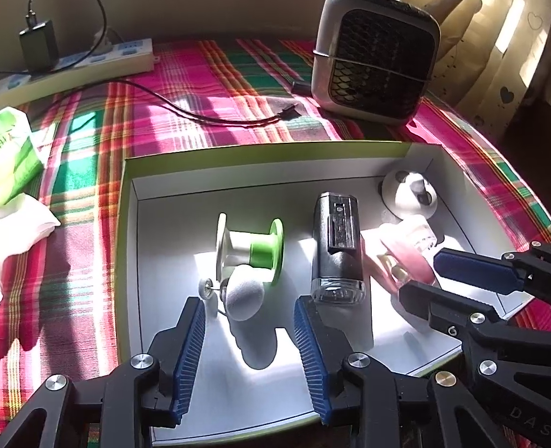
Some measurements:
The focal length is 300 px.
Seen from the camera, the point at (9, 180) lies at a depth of 144 millimeters.
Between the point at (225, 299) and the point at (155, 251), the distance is 55 millimeters.
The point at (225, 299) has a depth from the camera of 127 millimeters.
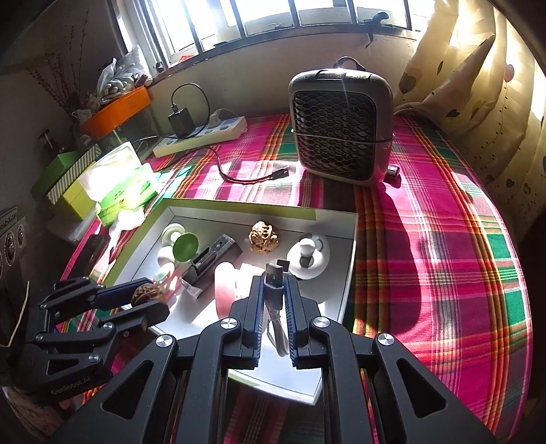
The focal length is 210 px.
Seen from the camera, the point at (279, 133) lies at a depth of 379 millimeters.
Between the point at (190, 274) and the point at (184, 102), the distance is 587 millimeters.
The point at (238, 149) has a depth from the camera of 369 millimeters.
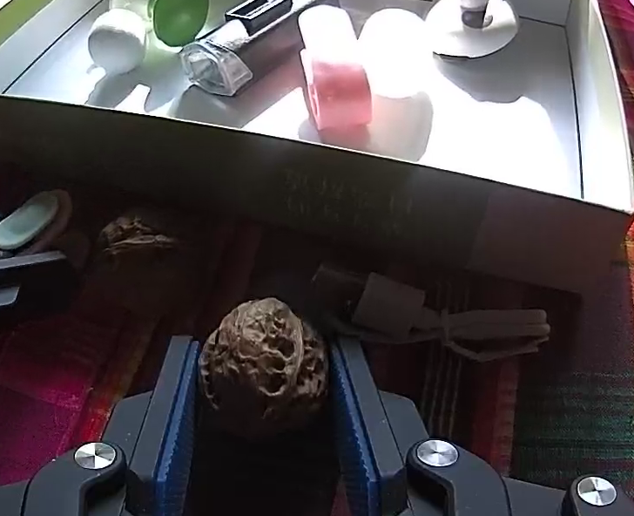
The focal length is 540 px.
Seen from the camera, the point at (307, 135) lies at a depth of 176 millimeters.
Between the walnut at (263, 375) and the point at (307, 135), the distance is 96 millimeters.
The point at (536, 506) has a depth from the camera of 74 millimeters.
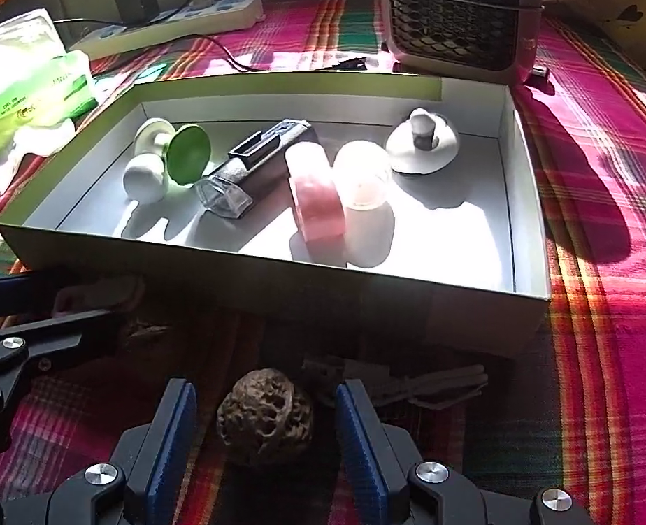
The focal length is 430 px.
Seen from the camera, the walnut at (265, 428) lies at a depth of 112 millimeters.
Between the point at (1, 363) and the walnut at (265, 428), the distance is 81 millimeters.
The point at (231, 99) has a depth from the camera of 254 millimeters.
